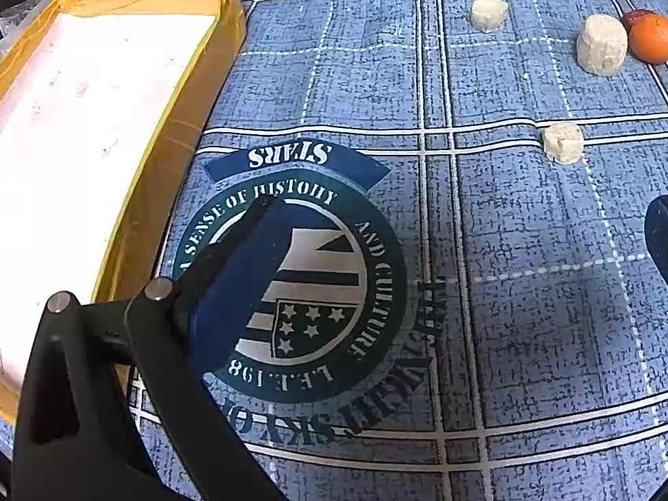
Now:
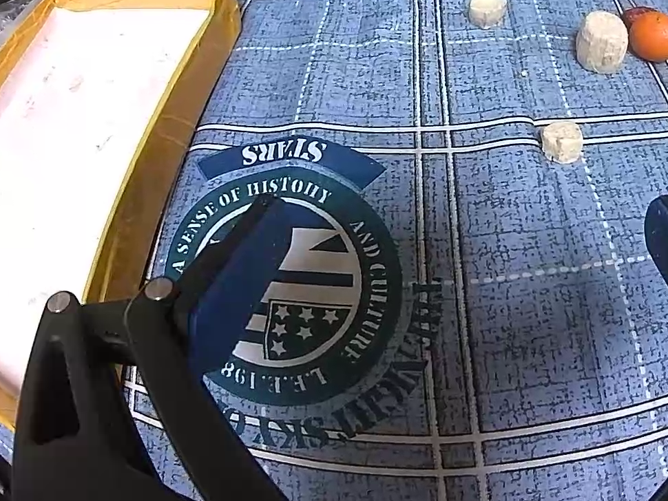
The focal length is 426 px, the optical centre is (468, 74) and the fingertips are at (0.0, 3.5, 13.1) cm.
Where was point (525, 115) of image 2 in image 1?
[527, 117]
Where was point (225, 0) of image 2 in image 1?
[230, 5]
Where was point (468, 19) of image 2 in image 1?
[470, 23]
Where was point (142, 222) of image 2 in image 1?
[150, 224]
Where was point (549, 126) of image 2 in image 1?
[550, 128]
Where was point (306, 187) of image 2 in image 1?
[312, 189]
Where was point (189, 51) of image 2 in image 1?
[195, 57]
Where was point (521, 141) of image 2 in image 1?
[523, 142]
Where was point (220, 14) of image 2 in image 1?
[226, 20]
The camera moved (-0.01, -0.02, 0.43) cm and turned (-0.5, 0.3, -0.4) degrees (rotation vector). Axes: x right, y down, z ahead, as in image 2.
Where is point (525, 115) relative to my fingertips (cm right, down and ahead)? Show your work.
Same point in image 1: (527, 117)
Lens distortion: small
With the camera's turn undone = (527, 117) rotated by (0.5, -0.3, 0.4) degrees = (524, 114)
Shift in x = 524 - 525 = -1 px, too small to triangulate
Estimated depth ≈ 21.5 cm
Right of the camera = (x - centre x) · depth / focal length = (525 - 468) · 21.5 / 426 = 2.9 cm
Down from the camera = (y - centre y) · depth / focal length = (115 - 74) · 21.5 / 426 = 2.1 cm
Offset = (right, down, depth) - fingertips = (2.9, 2.1, 21.5) - (0.0, 3.5, 13.1) = (2.9, -1.4, 8.4) cm
Would closing now pinch that exact spot? no
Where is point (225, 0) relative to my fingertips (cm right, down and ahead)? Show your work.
Same point in image 1: (230, 5)
Lens distortion: too large to triangulate
Estimated depth ≈ 23.0 cm
Right of the camera ≈ -15.0 cm
Down from the camera ≈ -4.6 cm
Offset = (right, down, depth) - fingertips = (-15.0, -4.6, 23.0) - (0.0, 3.5, 13.1) = (-15.0, -8.1, 9.9) cm
Would closing now pinch that exact spot? no
